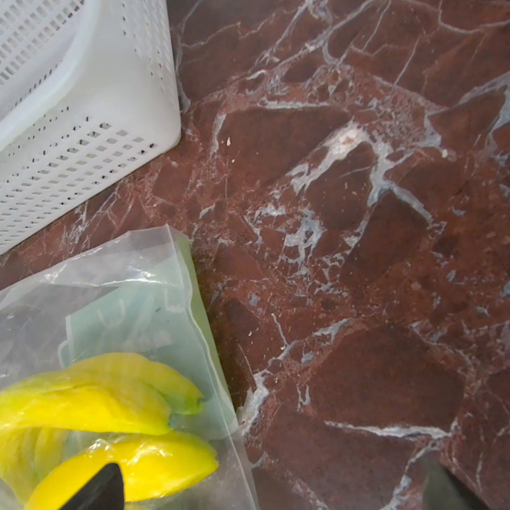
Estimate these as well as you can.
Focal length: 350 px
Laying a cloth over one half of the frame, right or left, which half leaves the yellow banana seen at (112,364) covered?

Left.

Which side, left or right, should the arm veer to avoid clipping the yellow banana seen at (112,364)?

Right.

